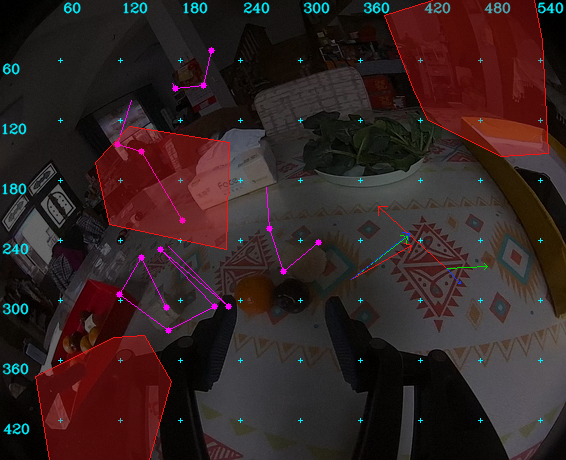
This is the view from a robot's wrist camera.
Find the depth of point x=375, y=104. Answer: 157.4 cm.
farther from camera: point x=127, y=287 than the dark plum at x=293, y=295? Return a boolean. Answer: True
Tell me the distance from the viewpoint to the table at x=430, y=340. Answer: 11.0 cm.
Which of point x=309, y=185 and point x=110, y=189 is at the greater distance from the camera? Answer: Point x=110, y=189.
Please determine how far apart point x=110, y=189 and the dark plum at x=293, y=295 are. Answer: 420.3 cm.
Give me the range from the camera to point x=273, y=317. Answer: 17.5 cm.
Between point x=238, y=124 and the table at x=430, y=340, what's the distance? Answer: 88.8 cm.
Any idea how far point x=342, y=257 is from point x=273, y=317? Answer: 7.9 cm.
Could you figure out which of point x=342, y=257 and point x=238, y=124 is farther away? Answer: Point x=238, y=124.
